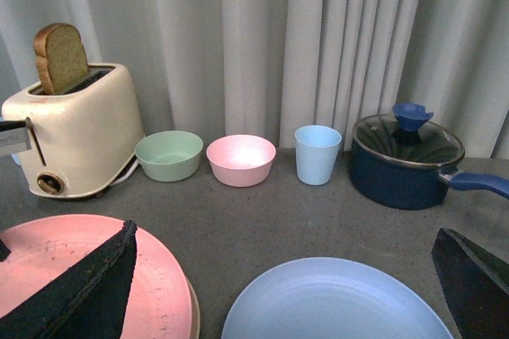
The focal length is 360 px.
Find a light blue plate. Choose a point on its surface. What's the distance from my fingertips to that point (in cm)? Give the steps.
Where the fingertips would meet: pixel (281, 238), depth: about 10.0 cm
Light blue plate: pixel (323, 313), depth: about 38.2 cm
Forward = object depth - fingertip depth = 38.2 - 10.0 = 28.2 cm
Right of the fingertips: about 6.7 cm
Down from the fingertips: about 14.4 cm
Straight-line distance = sqrt(forward^2 + right^2 + down^2) = sqrt(28.2^2 + 6.7^2 + 14.4^2) = 32.4 cm
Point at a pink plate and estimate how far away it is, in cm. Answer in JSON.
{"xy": [46, 245], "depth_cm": 40.8}
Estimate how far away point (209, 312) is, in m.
0.388
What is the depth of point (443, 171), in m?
0.501
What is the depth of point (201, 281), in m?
0.423
